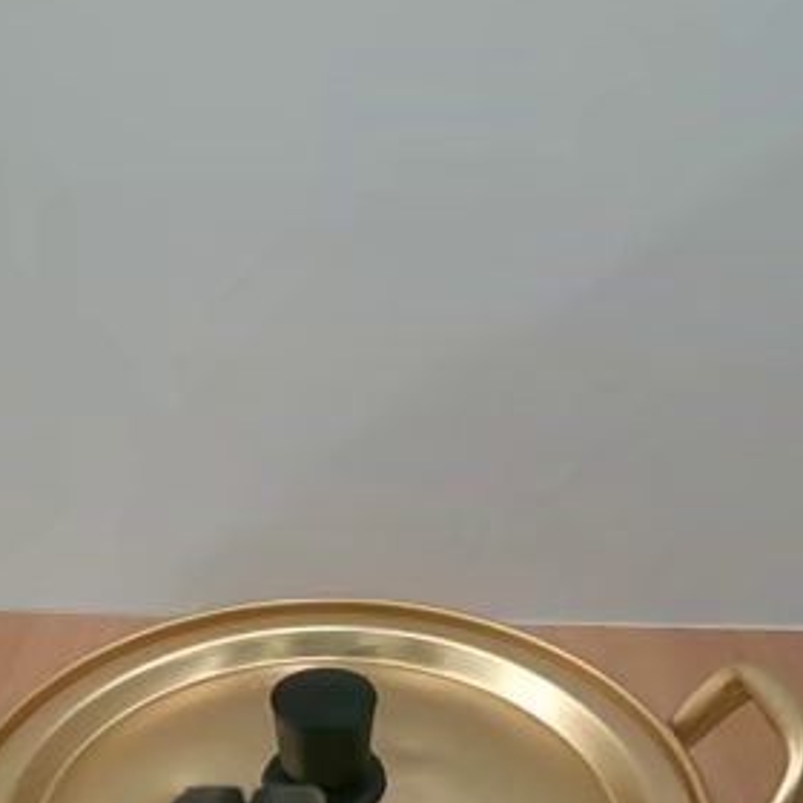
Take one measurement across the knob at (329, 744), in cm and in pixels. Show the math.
Physical size ≈ 2.0 cm
Edges: (276, 744), (371, 744)
Size in pixels = 371 − 276 = 95 px
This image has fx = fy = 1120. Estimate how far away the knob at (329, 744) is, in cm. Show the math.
Depth = focal length × physical size ÷ size in pixels = 1120 × 2.0 ÷ 95 = 23.6 cm
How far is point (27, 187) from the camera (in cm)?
36.8
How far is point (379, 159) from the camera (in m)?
0.365
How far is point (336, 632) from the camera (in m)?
0.312
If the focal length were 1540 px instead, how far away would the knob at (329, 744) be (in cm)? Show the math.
Depth = focal length × physical size ÷ size in pixels = 1540 × 2.0 ÷ 95 = 32.4 cm
